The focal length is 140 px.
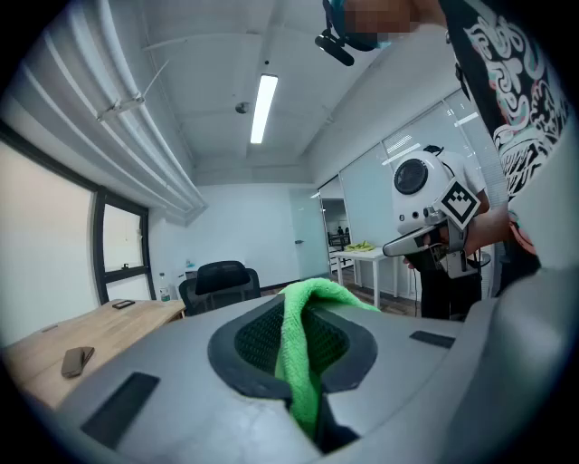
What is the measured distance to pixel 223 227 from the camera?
280.8cm

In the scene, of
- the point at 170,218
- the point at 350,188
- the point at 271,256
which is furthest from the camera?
the point at 271,256

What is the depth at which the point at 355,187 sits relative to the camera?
2.375m

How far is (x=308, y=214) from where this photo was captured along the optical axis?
3462mm

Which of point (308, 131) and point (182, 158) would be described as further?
point (308, 131)

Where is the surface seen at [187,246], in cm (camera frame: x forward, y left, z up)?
(250.6, 215.5, -35.8)

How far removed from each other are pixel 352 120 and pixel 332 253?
3127 mm

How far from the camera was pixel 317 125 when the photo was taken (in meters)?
2.538

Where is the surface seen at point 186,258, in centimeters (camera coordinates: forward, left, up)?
(243.8, 214.0, -61.9)

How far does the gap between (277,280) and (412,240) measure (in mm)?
3083

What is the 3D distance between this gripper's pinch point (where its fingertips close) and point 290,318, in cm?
3.6

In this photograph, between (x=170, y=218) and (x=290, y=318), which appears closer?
(x=290, y=318)

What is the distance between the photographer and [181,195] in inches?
76.49

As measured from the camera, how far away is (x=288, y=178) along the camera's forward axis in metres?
3.459

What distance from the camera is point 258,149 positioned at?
319.0cm

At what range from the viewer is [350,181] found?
2.480 m

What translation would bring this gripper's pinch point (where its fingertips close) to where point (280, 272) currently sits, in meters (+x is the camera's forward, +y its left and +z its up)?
(2.939, 0.215, -0.939)

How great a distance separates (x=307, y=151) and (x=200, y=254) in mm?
3844

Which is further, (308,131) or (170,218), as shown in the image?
(308,131)

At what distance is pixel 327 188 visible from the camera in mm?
3540

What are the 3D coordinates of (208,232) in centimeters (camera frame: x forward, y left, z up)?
(269.0, 173.3, -6.9)

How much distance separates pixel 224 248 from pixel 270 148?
271.8 cm

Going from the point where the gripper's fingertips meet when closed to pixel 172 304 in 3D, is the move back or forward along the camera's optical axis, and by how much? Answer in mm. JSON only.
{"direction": "forward", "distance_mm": 587}

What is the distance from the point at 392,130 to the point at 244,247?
3.419 metres

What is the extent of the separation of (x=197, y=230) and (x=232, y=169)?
165.1 centimetres

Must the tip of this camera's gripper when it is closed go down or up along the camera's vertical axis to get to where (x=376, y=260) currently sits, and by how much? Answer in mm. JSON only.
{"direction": "down", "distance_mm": 333}

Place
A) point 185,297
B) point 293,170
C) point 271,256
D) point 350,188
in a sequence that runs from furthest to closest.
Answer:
point 293,170
point 271,256
point 350,188
point 185,297
